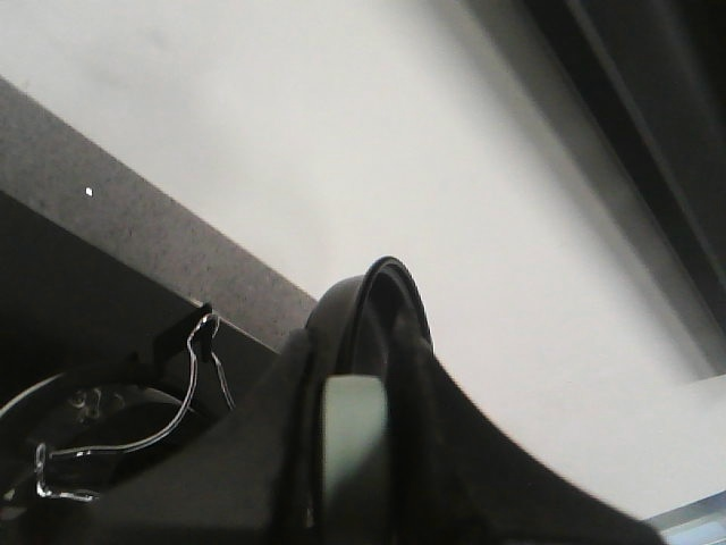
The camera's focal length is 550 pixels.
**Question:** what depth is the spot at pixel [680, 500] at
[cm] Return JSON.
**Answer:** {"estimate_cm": 100.2}

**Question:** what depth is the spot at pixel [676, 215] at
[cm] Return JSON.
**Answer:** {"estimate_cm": 44.8}

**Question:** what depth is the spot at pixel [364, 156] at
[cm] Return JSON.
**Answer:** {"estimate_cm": 46.1}

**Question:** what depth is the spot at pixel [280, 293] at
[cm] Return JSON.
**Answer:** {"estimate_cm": 53.2}

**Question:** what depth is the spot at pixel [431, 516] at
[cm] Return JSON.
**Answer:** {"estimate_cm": 7.1}

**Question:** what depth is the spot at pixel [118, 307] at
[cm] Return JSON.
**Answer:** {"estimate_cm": 36.5}

